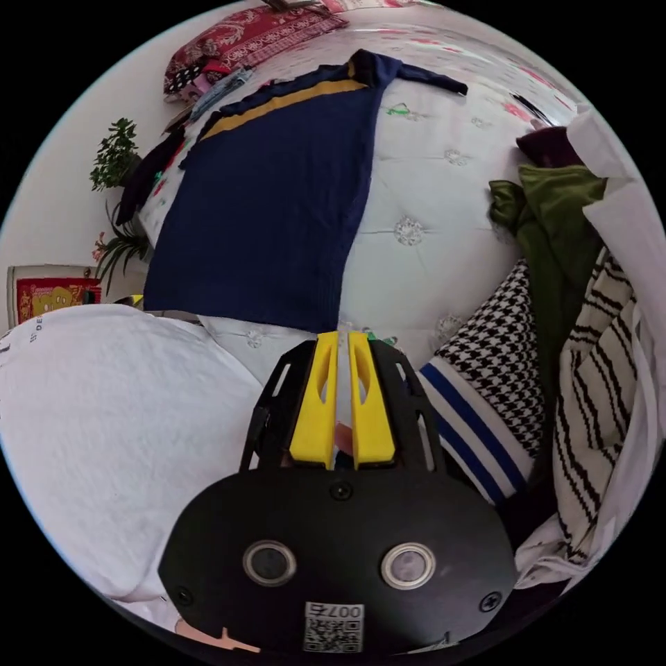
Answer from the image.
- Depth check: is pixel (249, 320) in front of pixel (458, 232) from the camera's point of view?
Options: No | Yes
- No
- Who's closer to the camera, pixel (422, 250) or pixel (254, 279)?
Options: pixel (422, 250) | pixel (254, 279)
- pixel (422, 250)
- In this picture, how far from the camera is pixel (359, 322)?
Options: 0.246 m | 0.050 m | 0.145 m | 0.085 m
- 0.246 m
